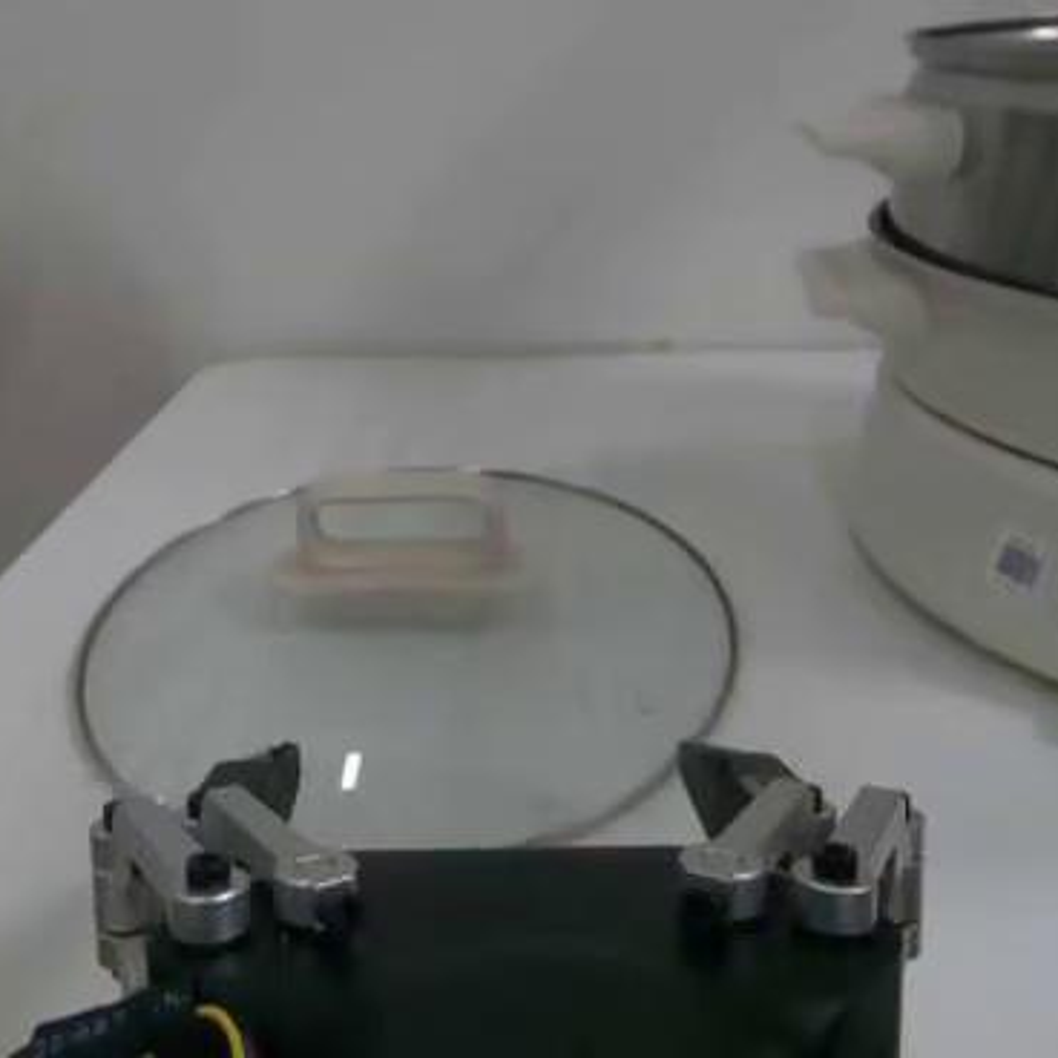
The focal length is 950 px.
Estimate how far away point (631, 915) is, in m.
0.146
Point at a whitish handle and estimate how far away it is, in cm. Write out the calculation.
Location: (898, 133)
Endpoints: (824, 117), (962, 157)
Apparent size = √((962 − 824)² + (157 − 117)²) = 144 px
Physical size ≈ 5.4 cm
Depth = focal length × physical size / apparent size = 950 × 5.4 / 144 = 35.6 cm
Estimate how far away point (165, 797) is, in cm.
33.7
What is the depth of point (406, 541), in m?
0.406
